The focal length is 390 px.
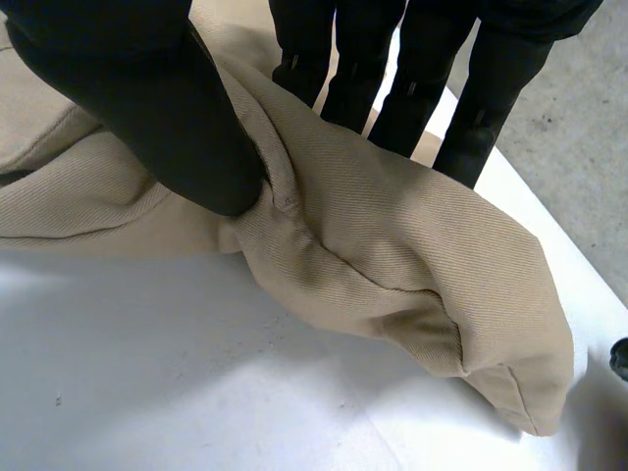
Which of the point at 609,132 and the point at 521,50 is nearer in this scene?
the point at 521,50

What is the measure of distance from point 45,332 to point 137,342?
28mm

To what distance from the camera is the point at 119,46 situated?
0.196ft

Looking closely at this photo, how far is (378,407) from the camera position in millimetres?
184

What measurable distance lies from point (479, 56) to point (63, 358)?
0.156 metres

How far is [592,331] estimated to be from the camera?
424 millimetres

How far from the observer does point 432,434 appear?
19.7cm

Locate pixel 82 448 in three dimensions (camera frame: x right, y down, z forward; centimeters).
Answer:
(-6.6, 6.3, 11.1)

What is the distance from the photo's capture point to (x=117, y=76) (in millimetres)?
62

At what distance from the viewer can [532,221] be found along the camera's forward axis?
1.702 feet

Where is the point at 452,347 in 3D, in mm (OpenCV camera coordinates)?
(47, 38, 126)

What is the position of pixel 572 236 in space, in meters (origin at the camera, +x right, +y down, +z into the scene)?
(0.397, 0.007, 0.580)

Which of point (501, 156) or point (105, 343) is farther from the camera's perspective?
point (501, 156)

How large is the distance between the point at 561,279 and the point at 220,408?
1.543 feet

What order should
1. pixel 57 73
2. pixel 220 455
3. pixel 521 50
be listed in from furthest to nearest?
pixel 220 455, pixel 521 50, pixel 57 73

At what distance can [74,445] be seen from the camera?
0.110m

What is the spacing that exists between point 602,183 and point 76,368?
25.76 inches

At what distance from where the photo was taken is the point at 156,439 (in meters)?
0.123

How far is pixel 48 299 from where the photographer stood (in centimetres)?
12.5

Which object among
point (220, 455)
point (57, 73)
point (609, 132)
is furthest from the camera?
point (609, 132)

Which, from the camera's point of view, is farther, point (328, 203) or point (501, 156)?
point (501, 156)

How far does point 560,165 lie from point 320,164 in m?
0.588
